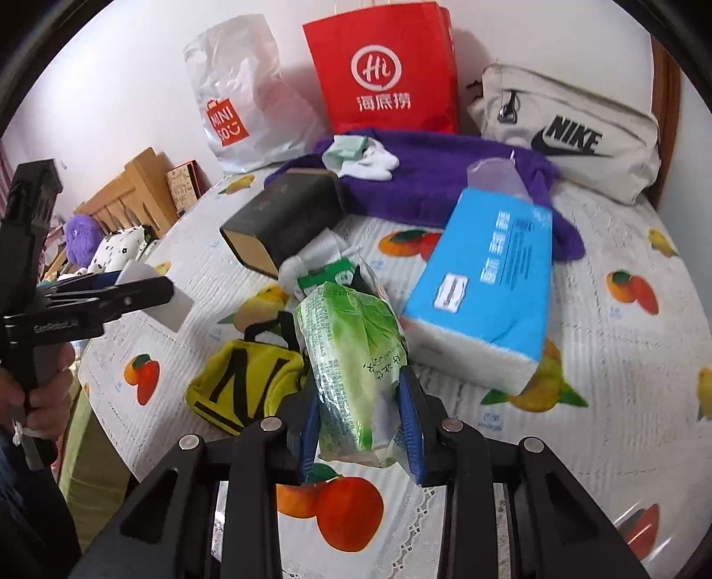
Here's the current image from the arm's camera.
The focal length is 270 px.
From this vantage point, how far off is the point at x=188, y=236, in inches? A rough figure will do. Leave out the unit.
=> 15
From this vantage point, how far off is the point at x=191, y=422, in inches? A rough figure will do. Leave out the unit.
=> 7
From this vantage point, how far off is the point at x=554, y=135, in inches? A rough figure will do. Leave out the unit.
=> 11
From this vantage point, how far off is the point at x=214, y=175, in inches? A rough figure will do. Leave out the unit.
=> 29
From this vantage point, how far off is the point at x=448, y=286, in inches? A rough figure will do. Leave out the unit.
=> 6
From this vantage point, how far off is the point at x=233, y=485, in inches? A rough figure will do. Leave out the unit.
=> 2
